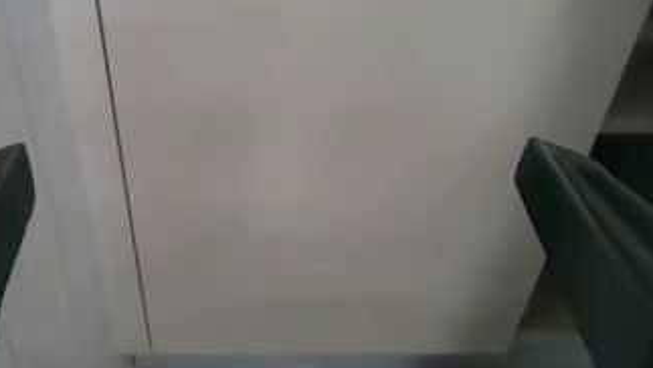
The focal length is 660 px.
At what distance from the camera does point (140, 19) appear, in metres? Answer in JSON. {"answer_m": 0.440}
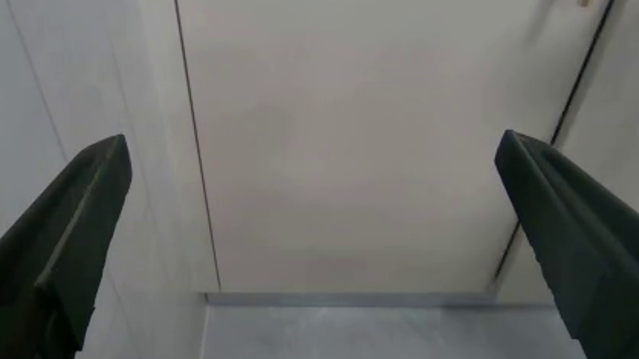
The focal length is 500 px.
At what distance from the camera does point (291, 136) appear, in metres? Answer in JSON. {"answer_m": 0.528}
